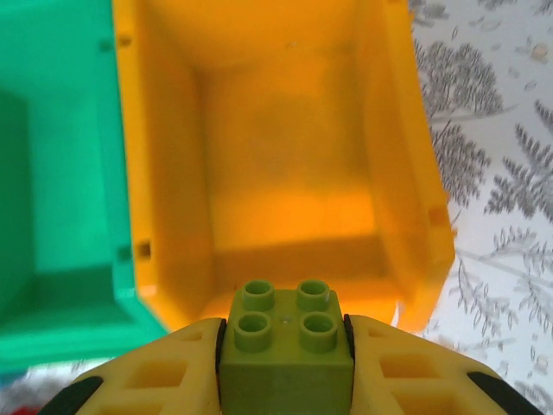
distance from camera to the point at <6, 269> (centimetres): 20
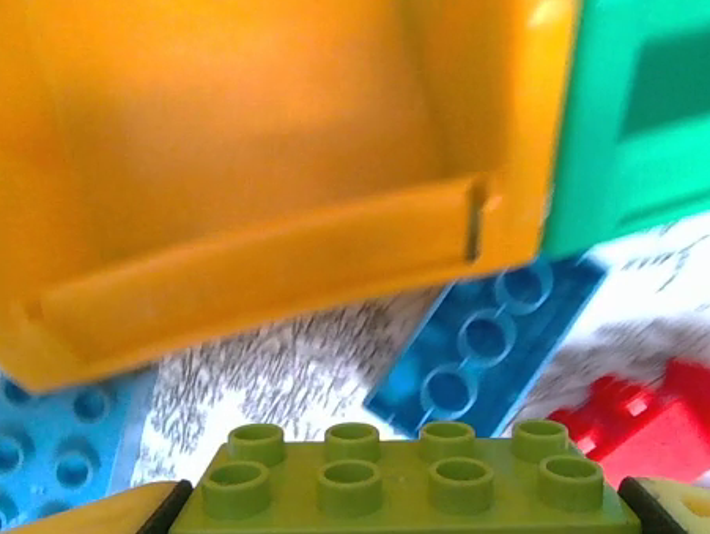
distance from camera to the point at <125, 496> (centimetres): 9
